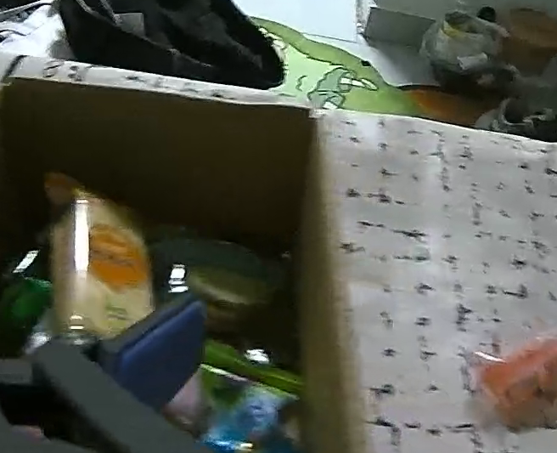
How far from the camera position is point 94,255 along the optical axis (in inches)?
10.01

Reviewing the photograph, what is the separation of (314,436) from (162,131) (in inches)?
5.85

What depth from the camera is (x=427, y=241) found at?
37.4 centimetres

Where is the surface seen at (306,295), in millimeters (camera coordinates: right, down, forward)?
(11, 29, 269)

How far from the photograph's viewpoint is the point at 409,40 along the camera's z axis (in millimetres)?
1364

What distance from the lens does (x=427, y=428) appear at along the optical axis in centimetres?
28.8

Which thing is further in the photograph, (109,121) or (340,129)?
(340,129)

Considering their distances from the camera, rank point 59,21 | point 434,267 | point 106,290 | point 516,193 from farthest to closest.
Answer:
point 59,21
point 516,193
point 434,267
point 106,290

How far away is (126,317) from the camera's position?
0.243 meters

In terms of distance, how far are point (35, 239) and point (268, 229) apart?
121 millimetres

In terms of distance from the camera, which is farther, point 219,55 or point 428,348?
point 219,55

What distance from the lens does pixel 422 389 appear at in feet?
0.999

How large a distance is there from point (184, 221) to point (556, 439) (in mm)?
216

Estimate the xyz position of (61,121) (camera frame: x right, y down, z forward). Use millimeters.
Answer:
(-103, -46, 281)

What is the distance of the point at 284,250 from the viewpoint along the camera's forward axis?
32.6 cm

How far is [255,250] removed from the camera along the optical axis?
32.2 cm

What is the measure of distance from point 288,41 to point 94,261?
1.141m

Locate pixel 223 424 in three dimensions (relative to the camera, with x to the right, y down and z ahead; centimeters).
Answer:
(-2.3, 7.4, 23.2)

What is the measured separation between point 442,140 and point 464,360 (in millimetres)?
171

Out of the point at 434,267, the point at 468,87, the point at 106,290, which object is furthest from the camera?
the point at 468,87

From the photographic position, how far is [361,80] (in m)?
1.258

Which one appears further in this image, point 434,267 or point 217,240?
point 434,267

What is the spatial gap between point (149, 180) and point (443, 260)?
0.572ft
